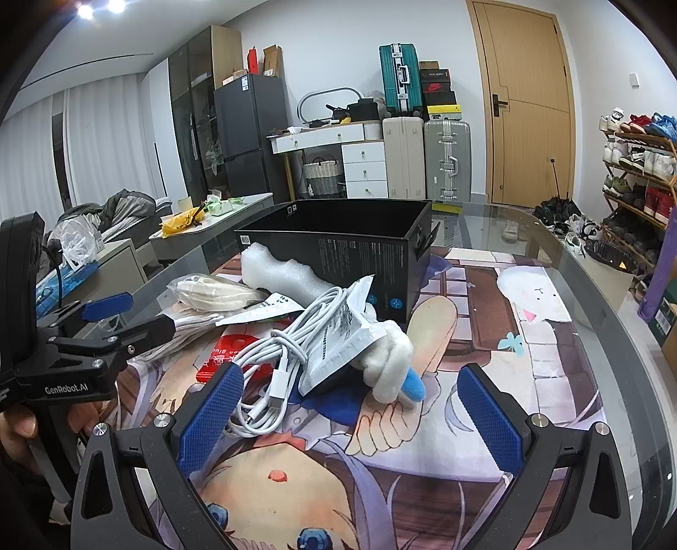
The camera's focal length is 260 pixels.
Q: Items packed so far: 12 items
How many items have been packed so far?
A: So far, 12 items have been packed.
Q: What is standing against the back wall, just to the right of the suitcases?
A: A light wooden door
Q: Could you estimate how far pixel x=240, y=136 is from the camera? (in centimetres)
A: Around 192.4 centimetres
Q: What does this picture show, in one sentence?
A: It shows robot-style grippers at a cluttered table in a home-like room, with cables, packets and a black container on a cartoon-printed cover.
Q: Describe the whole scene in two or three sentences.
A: A glass-edged table covered with an anime-style print holds an open black box and a pile of items, including a bundled white cable and small packets. Gripper jaws with blue textured pads reach in from the bottom of the view, and another gripper is at the left. Behind the table is a room with a dark fridge, suitcases, a wooden door and a rack of shoes.
